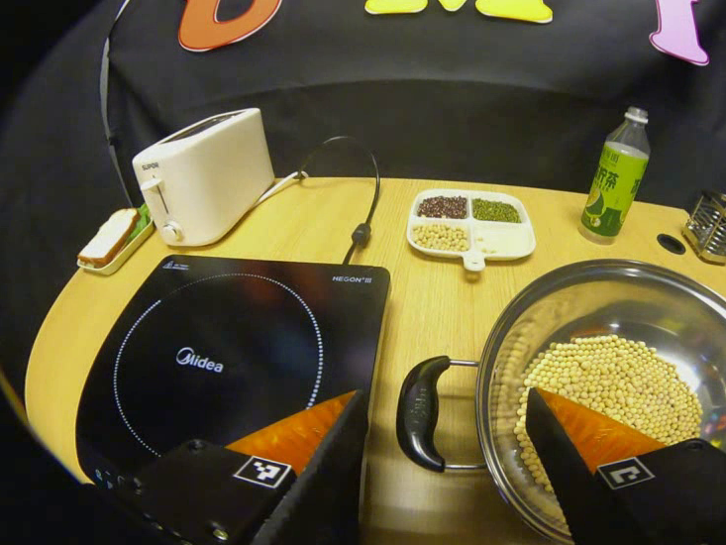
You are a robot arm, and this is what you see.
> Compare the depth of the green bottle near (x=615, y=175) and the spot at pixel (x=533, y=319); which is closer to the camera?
spot at pixel (x=533, y=319)
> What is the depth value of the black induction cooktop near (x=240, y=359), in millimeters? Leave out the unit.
208
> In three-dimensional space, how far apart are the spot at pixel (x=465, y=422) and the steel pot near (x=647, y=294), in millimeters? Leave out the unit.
195
